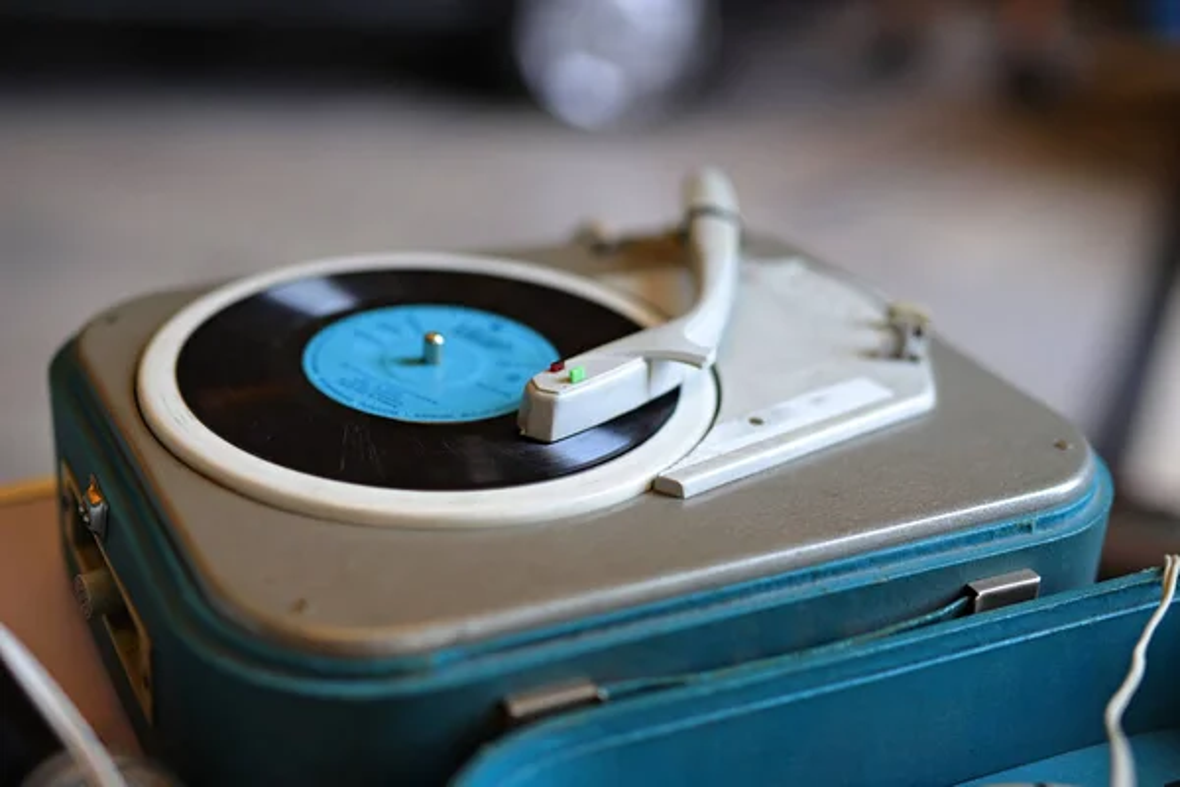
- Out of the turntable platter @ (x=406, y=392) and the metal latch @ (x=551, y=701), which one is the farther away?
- The turntable platter
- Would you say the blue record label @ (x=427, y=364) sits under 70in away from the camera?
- Yes
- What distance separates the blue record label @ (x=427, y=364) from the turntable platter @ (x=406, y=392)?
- Around 1.0in
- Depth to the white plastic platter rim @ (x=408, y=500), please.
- Around 24.5in
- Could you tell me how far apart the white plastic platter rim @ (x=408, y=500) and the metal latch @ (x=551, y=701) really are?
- Around 3.3in
